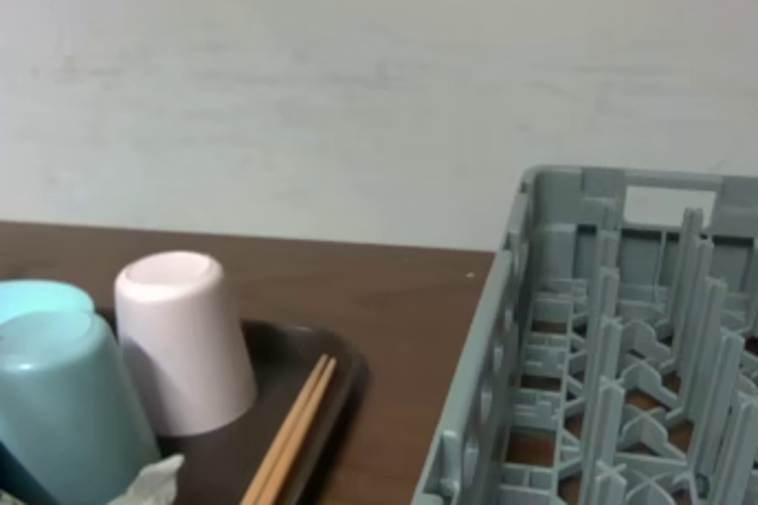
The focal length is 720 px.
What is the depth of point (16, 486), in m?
0.324
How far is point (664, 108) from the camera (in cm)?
54.4
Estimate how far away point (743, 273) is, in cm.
48.2
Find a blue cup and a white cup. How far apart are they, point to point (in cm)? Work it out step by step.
Blue cup: pixel (67, 418), depth ~ 30.8 cm
White cup: pixel (179, 319), depth ~ 35.7 cm
Offset across the image ~ 5.5 cm
Depth offset = 35.7 - 30.8 = 4.9 cm
Straight-line distance = sqrt(offset across the image**2 + depth offset**2) = sqrt(5.5**2 + 4.9**2) = 7.4 cm
